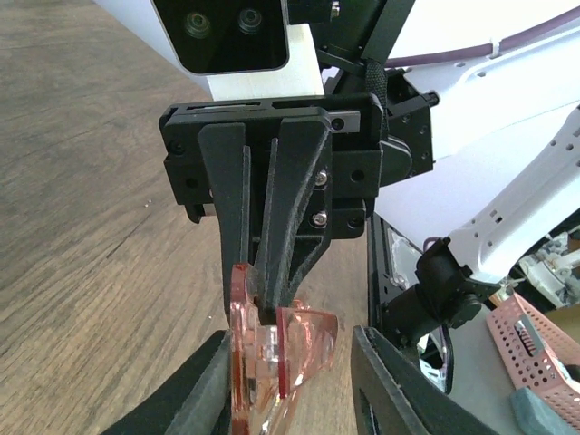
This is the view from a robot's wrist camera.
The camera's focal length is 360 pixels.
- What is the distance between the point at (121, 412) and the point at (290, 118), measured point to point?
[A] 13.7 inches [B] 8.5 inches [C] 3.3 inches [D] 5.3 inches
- B
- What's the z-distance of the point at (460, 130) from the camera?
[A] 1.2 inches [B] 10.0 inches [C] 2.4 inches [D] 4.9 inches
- B
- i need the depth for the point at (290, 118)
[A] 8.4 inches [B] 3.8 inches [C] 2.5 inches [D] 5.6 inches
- D
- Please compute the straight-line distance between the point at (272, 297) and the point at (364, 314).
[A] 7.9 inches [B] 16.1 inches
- B
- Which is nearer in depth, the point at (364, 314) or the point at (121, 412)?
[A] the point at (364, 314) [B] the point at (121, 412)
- B
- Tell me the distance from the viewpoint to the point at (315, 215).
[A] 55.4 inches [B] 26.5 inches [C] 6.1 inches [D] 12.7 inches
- C
